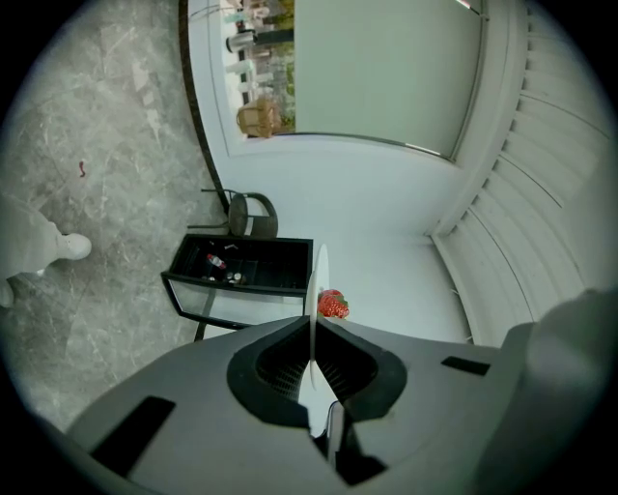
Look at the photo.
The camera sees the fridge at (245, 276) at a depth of 1.16 metres.
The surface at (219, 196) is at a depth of 1.47 metres.
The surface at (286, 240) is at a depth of 1.00 metres.
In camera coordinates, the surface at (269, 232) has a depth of 1.48 metres.
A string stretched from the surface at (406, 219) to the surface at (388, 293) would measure 0.90 metres.
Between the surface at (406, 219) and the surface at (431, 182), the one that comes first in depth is the surface at (431, 182).
